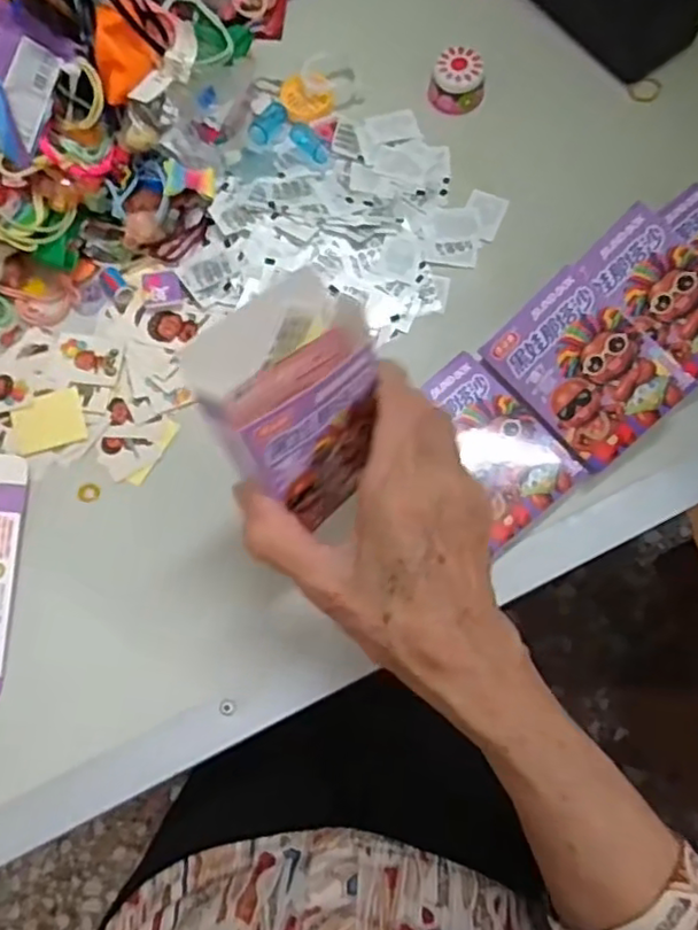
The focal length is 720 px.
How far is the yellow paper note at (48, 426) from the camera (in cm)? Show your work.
Edge pixels: (9, 436), (84, 413)
Actual size ≈ 4.4 cm
Size in the image = √((84 - 9)² + (436 - 413)²) = 78 px
Distance from the camera = focal length × actual size / size in the image = 720 × 4.4 / 78 = 40.6 cm
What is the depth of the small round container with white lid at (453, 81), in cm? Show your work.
Edge pixels: (456, 46), (456, 116)
Actual size ≈ 4.4 cm
Size in the image = 116 - 46 = 70 px
Distance from the camera = focal length × actual size / size in the image = 720 × 4.4 / 70 = 45.3 cm
